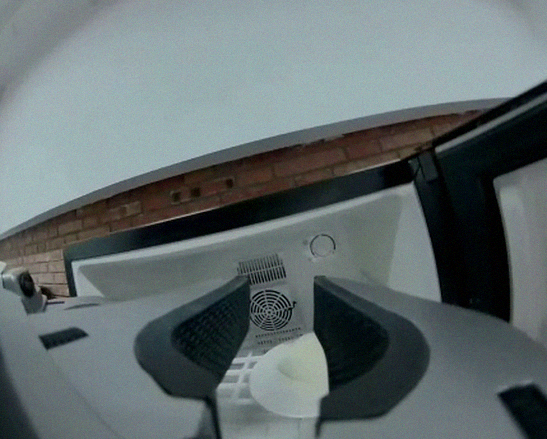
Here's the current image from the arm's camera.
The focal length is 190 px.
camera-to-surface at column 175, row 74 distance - 46.8 centimeters
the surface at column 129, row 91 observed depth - 48.1 centimeters
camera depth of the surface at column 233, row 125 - 44.9 centimeters
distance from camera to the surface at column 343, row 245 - 33.6 centimeters
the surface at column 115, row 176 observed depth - 47.3 centimeters
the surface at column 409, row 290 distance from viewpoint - 16.6 centimeters
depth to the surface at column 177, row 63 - 47.0 centimeters
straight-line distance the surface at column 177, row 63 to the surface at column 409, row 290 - 79.8 centimeters
